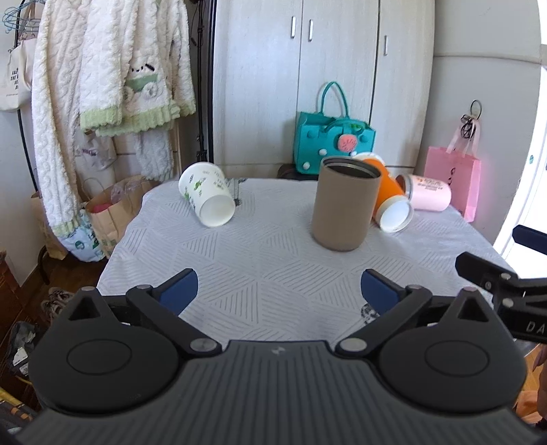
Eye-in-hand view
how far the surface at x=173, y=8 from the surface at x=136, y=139 about 51.7 cm
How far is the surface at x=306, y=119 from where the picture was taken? about 87.6 cm
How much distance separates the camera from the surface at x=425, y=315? about 7.9 cm
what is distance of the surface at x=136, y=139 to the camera about 85.3 cm
